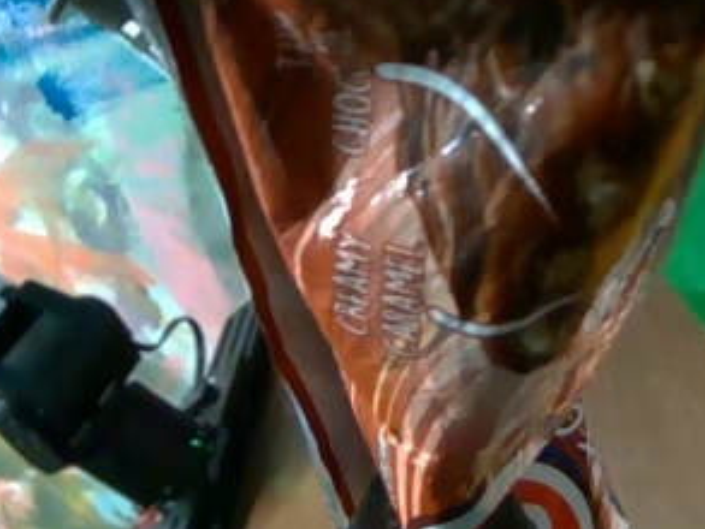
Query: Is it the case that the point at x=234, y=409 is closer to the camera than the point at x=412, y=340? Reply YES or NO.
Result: NO
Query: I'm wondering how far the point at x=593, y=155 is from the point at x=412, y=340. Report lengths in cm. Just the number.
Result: 2
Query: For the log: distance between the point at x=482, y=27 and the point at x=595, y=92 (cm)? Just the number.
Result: 1
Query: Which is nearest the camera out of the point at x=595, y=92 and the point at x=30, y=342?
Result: point at x=595, y=92
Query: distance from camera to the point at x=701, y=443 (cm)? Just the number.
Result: 25
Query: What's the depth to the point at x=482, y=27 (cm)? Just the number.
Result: 6
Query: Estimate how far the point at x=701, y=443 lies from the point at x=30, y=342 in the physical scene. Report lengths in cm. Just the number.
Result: 35
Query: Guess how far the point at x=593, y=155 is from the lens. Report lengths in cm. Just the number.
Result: 6
